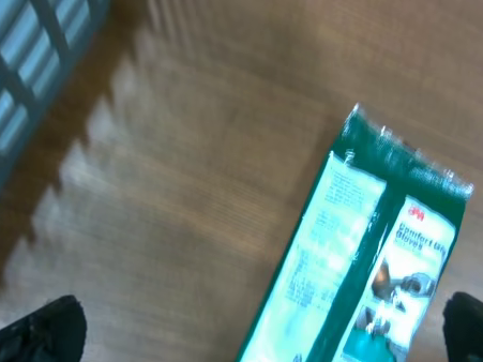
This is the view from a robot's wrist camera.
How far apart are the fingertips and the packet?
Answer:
19.2 cm
